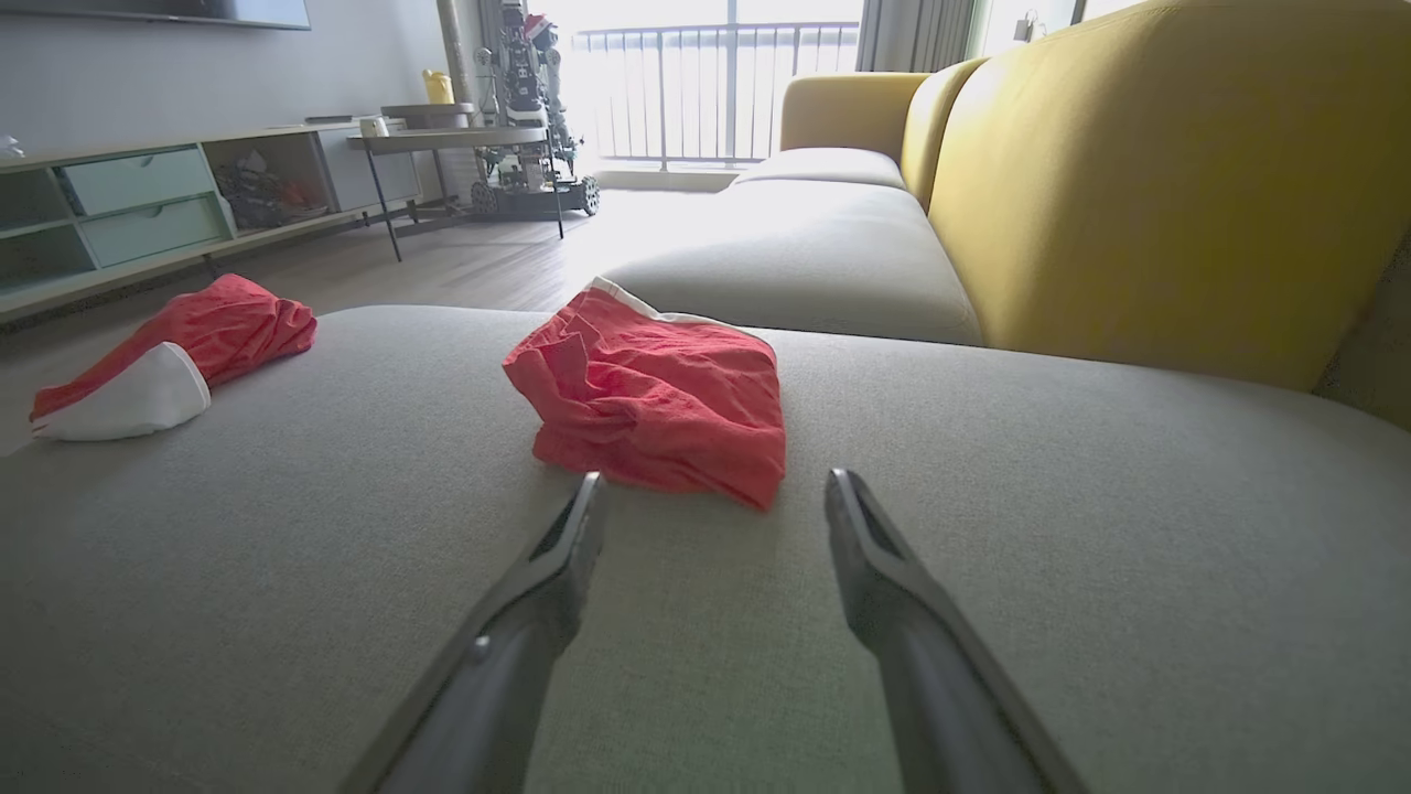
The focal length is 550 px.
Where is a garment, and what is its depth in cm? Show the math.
Location: (648, 384)
Edge pixels: (512, 350), (784, 437)
Apparent size = sqrt((784 - 512)**2 + (437 - 350)**2) = 286 px
True size ~ 15.2 cm
Distance = focal length * true size / apparent size = 550 * 15.2 / 286 = 29.2 cm
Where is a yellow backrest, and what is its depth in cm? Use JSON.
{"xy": [1173, 194], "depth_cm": 50.6}
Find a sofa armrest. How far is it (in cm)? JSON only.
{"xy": [844, 108], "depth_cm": 258.2}
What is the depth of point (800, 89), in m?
2.625
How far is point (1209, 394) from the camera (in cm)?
41.2
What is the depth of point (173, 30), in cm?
194.7
